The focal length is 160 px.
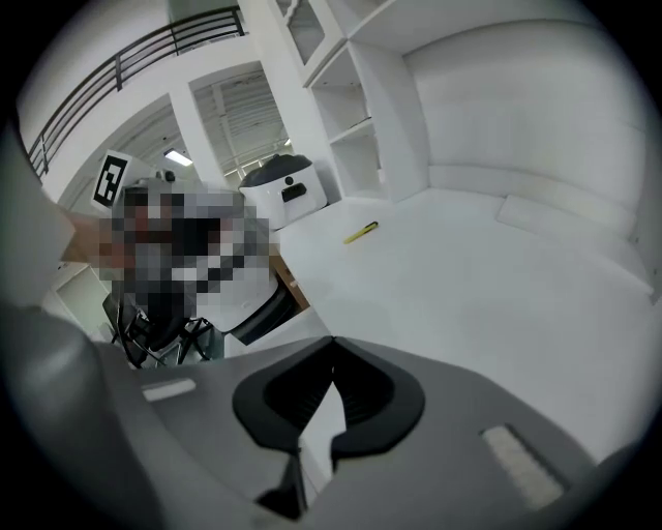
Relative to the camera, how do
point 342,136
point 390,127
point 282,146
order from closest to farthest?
point 390,127
point 342,136
point 282,146

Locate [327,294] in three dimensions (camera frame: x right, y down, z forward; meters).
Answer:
(-0.011, 0.052, 0.235)

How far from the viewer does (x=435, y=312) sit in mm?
157

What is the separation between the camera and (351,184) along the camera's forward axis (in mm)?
657

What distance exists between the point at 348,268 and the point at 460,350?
20.0 cm

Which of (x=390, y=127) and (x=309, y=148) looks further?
(x=309, y=148)

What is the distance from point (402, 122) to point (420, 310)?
532mm

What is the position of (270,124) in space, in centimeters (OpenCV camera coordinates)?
(-171.4, -363.7, 322.0)

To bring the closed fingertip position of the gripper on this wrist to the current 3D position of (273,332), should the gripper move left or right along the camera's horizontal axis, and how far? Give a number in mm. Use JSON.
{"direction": "left", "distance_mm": 106}

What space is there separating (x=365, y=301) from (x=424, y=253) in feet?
0.445

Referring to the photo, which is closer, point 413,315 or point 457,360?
point 457,360

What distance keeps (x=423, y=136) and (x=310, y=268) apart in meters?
0.592

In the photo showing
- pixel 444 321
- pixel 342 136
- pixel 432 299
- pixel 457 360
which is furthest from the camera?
pixel 342 136

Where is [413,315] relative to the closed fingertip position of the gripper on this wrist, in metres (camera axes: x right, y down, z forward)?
(0.098, 0.011, 0.058)

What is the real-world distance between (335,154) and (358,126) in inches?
7.90

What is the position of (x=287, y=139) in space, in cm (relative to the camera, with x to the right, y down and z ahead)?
(-167.1, -427.1, 456.2)

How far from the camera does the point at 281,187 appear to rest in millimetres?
875

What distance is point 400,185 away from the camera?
448 millimetres

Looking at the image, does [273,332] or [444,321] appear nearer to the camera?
[444,321]

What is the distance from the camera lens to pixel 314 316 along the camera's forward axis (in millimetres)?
286

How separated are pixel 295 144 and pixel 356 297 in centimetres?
168.1

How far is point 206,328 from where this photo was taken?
1.285m

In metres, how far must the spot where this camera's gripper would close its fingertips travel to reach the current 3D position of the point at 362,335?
0.077

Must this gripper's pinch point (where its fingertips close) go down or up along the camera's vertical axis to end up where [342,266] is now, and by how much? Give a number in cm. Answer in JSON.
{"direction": "up", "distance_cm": 4.2}

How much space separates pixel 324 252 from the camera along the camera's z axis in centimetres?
34.5

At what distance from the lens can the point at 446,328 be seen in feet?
0.451

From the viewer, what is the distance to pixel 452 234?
25.6 centimetres
